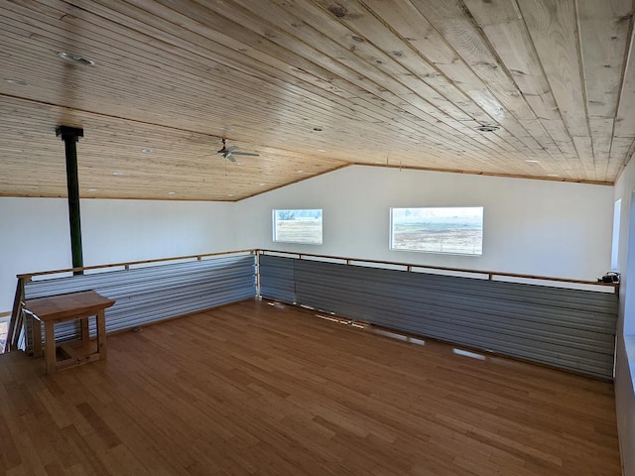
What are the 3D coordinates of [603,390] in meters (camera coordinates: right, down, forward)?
(2.87, 1.53, 3.52)

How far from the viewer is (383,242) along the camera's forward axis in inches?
333

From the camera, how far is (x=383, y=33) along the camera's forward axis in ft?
4.47

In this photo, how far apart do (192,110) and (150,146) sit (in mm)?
2460

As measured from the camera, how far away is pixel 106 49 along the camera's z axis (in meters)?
2.01

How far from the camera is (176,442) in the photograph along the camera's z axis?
2682 millimetres

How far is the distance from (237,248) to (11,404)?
879 cm

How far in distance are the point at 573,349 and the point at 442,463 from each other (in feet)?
7.82

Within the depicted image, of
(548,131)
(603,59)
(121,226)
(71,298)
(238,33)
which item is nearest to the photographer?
(603,59)

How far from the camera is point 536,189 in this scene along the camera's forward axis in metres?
6.39

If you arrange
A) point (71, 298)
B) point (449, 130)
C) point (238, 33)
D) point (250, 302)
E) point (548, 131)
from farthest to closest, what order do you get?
point (250, 302)
point (71, 298)
point (449, 130)
point (548, 131)
point (238, 33)

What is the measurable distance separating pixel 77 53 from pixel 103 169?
16.0ft

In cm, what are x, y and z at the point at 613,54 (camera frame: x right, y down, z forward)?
(96, -60, 114)

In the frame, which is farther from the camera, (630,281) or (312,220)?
(312,220)

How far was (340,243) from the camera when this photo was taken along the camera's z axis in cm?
926

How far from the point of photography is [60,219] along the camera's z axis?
8.12 meters

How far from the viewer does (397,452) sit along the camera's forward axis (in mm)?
2590

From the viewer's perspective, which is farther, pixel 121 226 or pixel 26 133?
pixel 121 226

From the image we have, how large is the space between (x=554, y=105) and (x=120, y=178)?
7.42 metres

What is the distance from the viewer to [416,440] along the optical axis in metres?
2.73

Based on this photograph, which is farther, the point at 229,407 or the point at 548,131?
the point at 229,407

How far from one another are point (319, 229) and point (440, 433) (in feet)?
23.4

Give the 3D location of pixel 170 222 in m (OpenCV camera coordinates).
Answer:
(-4.25, -0.44, 10.12)
